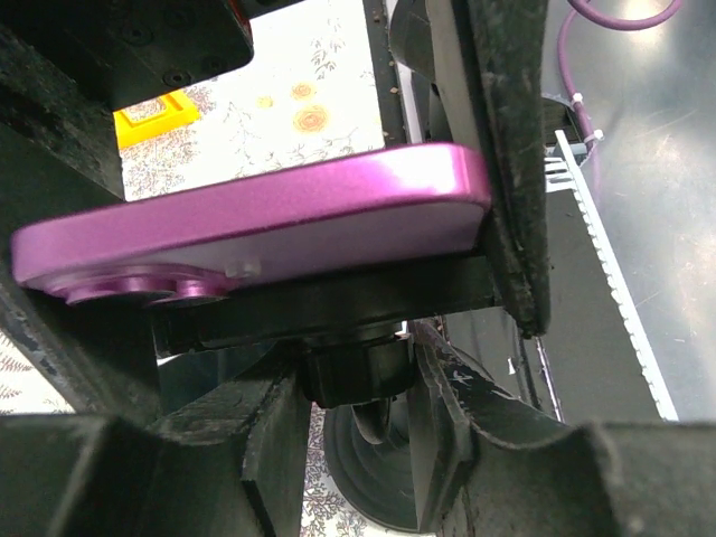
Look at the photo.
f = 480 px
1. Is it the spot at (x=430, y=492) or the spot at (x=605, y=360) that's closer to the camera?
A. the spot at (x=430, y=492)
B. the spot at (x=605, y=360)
A. the spot at (x=430, y=492)
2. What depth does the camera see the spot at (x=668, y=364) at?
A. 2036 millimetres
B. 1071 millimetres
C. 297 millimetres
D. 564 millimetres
C. 297 millimetres
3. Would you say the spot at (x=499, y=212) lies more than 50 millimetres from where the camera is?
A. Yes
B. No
A. Yes
